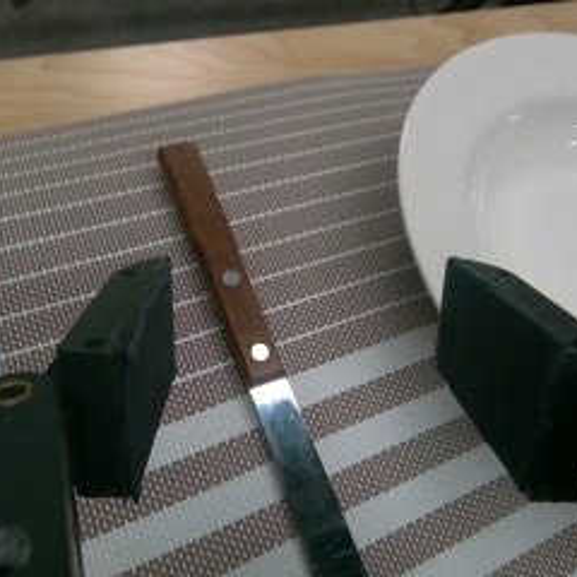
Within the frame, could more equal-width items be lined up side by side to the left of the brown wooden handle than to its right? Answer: no
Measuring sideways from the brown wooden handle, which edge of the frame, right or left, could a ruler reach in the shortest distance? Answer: left
